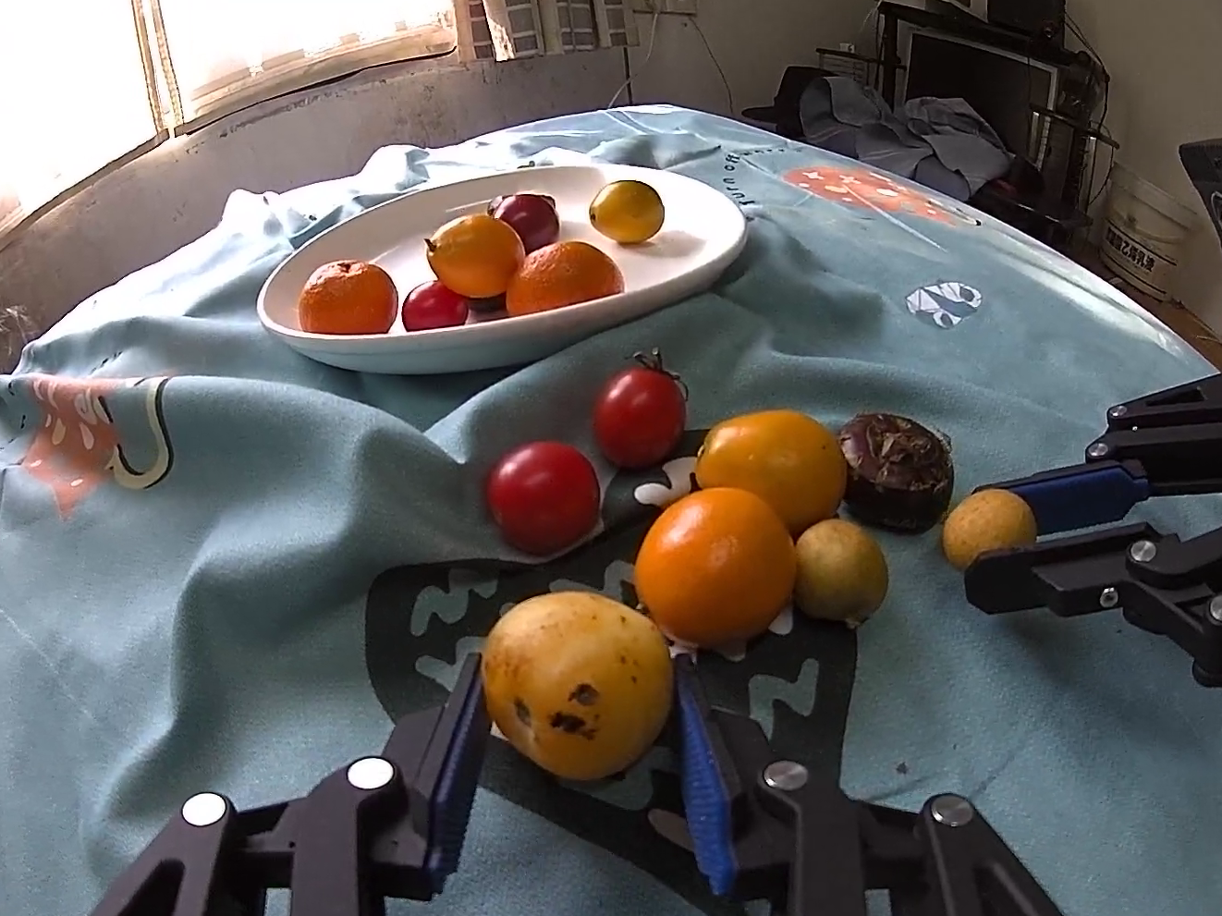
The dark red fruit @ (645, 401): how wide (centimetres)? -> Around 3 cm
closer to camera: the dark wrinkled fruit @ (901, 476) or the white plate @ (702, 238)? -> The dark wrinkled fruit
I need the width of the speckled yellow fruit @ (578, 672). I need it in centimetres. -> Around 4 cm
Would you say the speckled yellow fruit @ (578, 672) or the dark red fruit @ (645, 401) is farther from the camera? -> The dark red fruit
